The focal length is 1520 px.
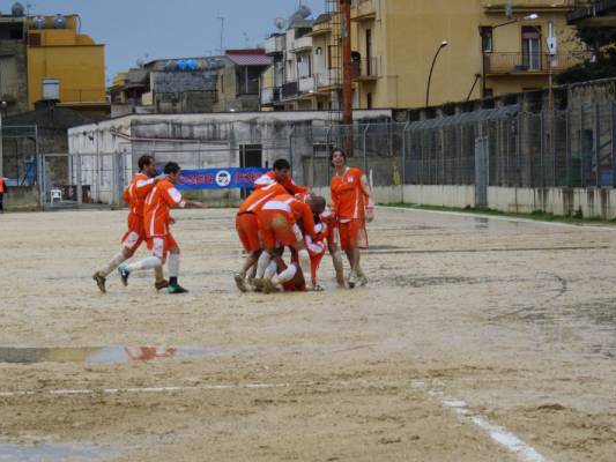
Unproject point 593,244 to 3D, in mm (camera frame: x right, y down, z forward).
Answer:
(4854, 226, 25904)

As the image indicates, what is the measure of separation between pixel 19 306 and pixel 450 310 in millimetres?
5012

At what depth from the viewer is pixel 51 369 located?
11805mm

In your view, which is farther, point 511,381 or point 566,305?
point 566,305

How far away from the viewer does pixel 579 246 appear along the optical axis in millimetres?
25498

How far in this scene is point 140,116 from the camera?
224ft

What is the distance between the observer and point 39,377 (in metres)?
11.3

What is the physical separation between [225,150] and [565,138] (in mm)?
29019

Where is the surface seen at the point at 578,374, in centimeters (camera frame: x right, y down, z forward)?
(188, 100, 1057)

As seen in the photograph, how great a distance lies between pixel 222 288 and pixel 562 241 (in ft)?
31.6

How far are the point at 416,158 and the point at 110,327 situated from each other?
41.0 meters

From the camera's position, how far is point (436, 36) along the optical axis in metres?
79.3

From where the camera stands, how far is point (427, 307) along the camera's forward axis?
1582cm

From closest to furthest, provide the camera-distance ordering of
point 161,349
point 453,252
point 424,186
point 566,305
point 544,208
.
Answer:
point 161,349
point 566,305
point 453,252
point 544,208
point 424,186

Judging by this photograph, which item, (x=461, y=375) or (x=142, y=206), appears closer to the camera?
(x=461, y=375)

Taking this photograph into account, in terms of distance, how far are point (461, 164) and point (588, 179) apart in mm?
12629

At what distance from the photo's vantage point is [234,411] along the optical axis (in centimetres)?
941

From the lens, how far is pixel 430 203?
173 ft

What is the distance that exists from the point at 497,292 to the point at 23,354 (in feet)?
21.0

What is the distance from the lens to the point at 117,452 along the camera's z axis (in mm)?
8172

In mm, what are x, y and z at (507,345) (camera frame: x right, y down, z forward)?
(1622, 933, 12359)

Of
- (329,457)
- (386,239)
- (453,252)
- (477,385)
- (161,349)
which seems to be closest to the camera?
(329,457)

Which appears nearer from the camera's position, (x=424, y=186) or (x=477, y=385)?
(x=477, y=385)
